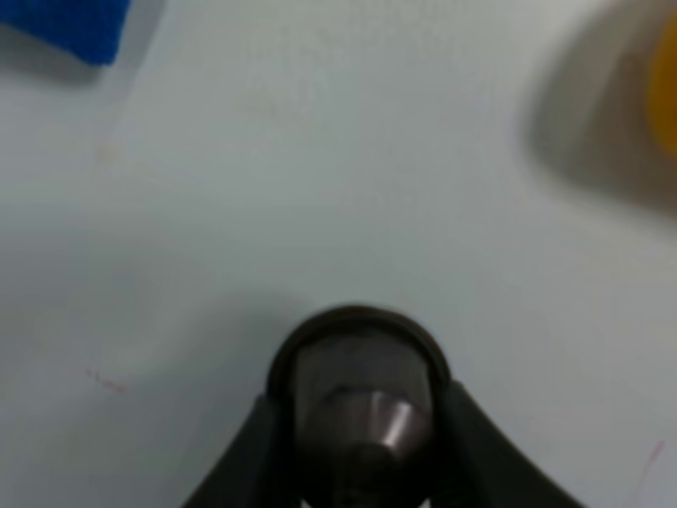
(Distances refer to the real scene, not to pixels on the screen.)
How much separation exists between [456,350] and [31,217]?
0.329 ft

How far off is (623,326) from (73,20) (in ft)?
0.441

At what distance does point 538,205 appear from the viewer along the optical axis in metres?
0.142

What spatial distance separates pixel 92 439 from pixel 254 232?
0.204 feet

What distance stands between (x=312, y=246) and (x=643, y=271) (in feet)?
0.240

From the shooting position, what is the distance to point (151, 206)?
0.474 ft

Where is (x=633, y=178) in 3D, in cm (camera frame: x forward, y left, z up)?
(14.1, -6.4, 1.6)

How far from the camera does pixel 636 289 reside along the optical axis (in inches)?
5.66

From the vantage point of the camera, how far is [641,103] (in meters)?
0.138

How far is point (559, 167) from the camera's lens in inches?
5.54

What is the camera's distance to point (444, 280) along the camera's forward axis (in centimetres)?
14.5

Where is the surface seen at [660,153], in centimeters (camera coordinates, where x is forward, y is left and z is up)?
(14.0, -6.9, 2.1)

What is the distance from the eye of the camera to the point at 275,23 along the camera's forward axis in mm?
139

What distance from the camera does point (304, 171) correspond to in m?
0.142

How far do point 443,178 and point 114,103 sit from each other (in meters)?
0.074

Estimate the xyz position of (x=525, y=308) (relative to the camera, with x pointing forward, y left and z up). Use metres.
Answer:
(0.145, -0.042, -0.013)

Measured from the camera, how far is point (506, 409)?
14.8 cm

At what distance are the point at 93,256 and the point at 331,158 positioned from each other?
58mm
